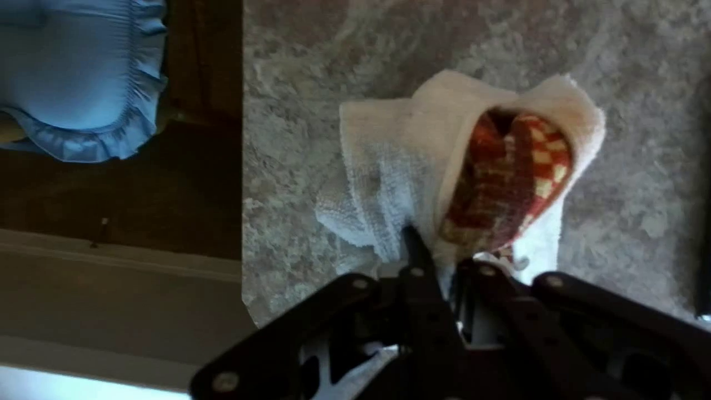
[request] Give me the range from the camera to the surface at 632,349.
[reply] Estimated at 0.101 metres.
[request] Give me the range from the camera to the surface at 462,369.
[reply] Estimated at 0.078 metres.
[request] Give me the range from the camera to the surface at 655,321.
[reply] Estimated at 0.102 metres.
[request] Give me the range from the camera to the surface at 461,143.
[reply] Estimated at 0.157 metres.
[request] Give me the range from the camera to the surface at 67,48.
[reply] Estimated at 0.489 metres.
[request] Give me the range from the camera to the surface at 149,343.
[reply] Estimated at 0.694 metres.
